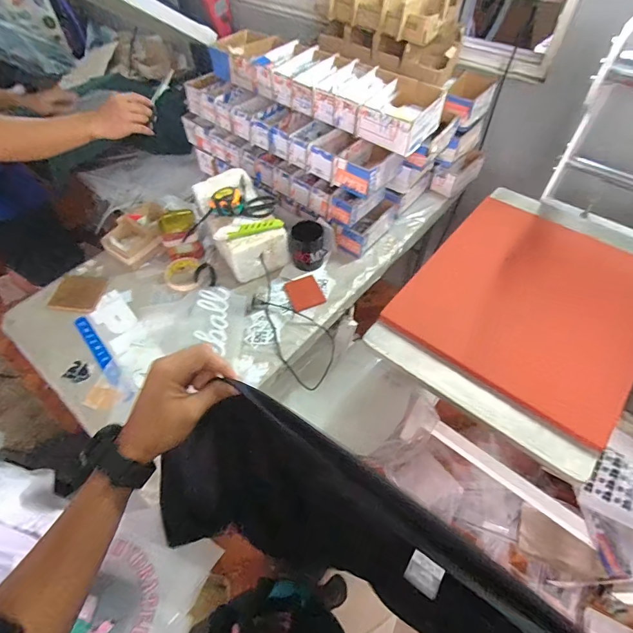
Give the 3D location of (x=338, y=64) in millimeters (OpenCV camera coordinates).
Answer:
(54, -630, 948)

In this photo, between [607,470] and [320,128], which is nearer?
[320,128]

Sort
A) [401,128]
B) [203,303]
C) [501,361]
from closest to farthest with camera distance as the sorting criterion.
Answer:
[501,361]
[401,128]
[203,303]

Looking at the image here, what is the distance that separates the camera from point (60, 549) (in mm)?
328

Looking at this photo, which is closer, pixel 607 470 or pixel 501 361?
pixel 501 361

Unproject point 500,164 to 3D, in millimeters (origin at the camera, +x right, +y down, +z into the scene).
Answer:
(539, -447, 1111)

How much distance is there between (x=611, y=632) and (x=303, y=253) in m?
1.35

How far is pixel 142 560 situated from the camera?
0.84 meters

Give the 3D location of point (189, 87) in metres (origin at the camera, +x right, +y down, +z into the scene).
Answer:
(-0.345, -0.620, 1.026)

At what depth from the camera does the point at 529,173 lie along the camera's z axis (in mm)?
1069

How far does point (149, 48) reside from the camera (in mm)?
1862

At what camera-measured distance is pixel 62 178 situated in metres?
1.27

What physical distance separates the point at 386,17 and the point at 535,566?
161.5cm

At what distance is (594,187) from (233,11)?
1.41 m

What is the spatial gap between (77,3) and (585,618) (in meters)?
3.15

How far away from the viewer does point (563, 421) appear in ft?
1.93

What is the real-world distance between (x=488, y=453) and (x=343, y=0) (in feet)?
4.86

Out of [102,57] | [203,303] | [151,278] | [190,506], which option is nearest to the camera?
[190,506]

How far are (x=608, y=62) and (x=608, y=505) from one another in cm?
102.9

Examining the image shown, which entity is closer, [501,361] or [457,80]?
[501,361]

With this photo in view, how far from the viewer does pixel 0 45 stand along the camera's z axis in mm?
1750

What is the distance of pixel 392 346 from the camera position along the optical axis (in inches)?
27.38

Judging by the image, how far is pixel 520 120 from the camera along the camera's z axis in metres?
1.04
